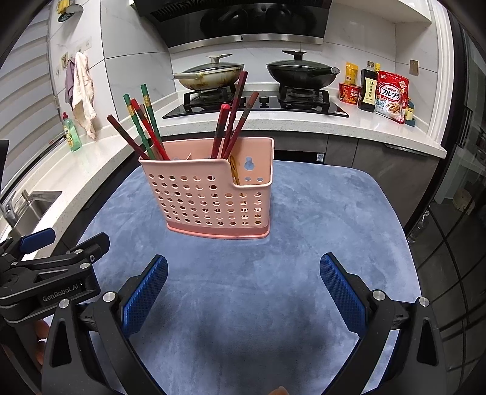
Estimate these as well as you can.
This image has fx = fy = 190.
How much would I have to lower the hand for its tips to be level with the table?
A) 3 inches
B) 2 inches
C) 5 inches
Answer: C) 5 inches
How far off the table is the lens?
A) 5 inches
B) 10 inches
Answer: B) 10 inches
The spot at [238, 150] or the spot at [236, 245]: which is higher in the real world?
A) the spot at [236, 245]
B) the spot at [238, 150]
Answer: B) the spot at [238, 150]
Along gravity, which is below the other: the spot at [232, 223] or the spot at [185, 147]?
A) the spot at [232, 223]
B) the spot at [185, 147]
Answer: A) the spot at [232, 223]
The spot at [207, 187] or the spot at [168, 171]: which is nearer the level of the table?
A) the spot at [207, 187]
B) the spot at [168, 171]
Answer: A) the spot at [207, 187]
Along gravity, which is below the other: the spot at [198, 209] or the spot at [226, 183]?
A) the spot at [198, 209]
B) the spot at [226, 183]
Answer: A) the spot at [198, 209]
